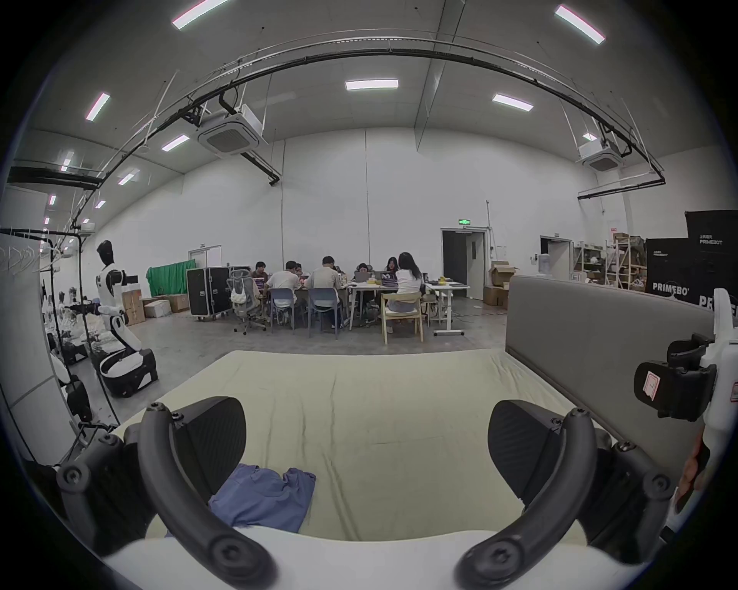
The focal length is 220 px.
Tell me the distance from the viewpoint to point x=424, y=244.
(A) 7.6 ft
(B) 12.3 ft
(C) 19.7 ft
C
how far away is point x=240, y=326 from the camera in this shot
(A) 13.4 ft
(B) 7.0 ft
A
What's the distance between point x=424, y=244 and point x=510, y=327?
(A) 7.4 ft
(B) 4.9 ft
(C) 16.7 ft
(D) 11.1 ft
C
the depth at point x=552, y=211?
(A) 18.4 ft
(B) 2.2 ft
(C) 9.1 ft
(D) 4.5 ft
A
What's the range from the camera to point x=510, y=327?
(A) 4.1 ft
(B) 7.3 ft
A
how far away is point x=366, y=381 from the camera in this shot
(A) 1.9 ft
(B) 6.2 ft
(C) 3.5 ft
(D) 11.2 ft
C
